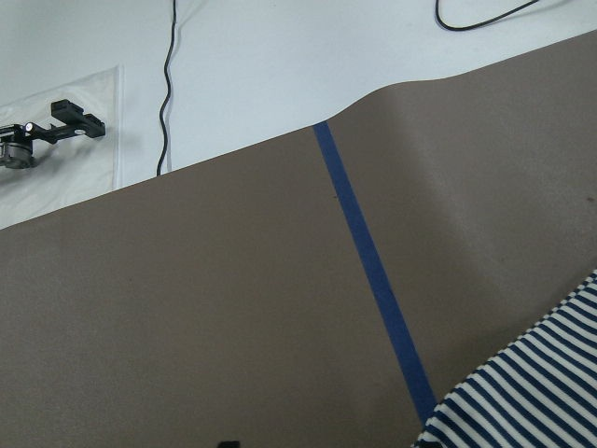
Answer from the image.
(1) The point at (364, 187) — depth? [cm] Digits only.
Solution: 26.6
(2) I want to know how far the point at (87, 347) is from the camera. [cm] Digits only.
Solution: 25.5
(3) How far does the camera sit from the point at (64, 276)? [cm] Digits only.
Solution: 28.4
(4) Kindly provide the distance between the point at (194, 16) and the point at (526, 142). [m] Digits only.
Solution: 0.489
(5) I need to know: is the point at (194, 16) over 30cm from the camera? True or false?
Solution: True.
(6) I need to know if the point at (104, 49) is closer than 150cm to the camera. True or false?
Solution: True.
